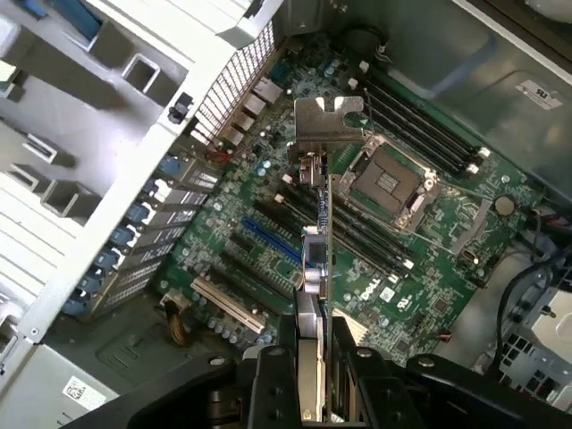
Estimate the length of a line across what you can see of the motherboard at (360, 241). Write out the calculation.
True size ≈ 28.9 cm
Edges: (229, 158), (464, 307)
Apparent size = sqrt((464 - 229)^2 + (307 - 158)^2) = 278 px
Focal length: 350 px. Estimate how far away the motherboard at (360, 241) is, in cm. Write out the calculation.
Distance = focal length * true size / apparent size = 350 * 28.9 / 278 = 36.4 cm
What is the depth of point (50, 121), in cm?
37.7
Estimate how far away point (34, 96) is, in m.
0.377
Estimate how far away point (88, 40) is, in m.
0.341
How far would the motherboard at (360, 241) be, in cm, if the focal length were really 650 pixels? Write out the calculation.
Distance = focal length * true size / apparent size = 650 * 28.9 / 278 = 67.6 cm
